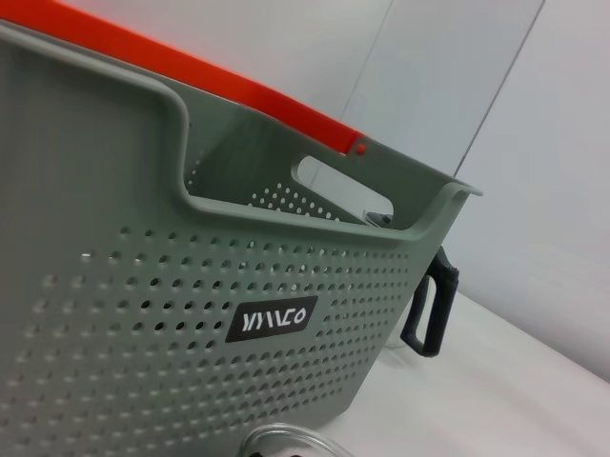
How far into the scene is pixel column 419, row 133, counting from the camera (centimeters)? No need to be exact. Answer in JSON. -> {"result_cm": 82}
Based on this photo, what's the distance between pixel column 419, row 133 and pixel column 329, row 189 (centimeters)? No need to be exact. Answer in JSON. -> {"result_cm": 18}
What depth would a depth sensor at the camera report for pixel column 308, row 358 (centimeters)? No need to be exact. Answer in JSON. -> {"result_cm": 33}
